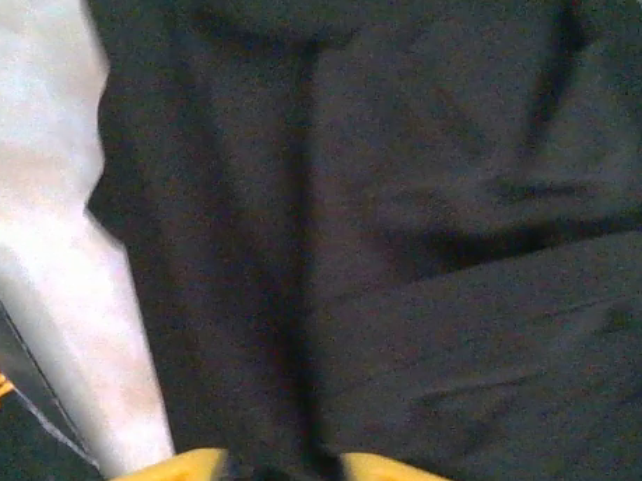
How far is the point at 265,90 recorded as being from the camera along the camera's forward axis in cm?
23.6

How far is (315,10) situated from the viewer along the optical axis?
26.0cm

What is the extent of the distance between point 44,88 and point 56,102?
0.010m

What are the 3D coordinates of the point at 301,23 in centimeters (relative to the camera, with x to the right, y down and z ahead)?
(-0.9, -9.8, 25.4)

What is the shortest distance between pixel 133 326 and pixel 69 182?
0.273 ft

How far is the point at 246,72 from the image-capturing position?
9.31 inches

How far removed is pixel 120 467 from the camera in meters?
0.246

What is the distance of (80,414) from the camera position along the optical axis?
247 millimetres

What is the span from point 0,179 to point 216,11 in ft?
0.450

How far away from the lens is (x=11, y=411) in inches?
8.78

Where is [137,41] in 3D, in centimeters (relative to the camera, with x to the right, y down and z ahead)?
(-7.0, -7.6, 21.1)

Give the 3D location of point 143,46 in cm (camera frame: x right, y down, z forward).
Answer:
(-6.8, -7.4, 21.1)

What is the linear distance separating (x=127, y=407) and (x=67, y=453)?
3.5 cm

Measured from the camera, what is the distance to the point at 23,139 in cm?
27.9

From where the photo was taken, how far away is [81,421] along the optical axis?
0.246 metres

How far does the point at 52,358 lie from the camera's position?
251 mm

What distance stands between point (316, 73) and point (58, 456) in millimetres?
202

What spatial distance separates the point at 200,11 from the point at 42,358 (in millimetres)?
174
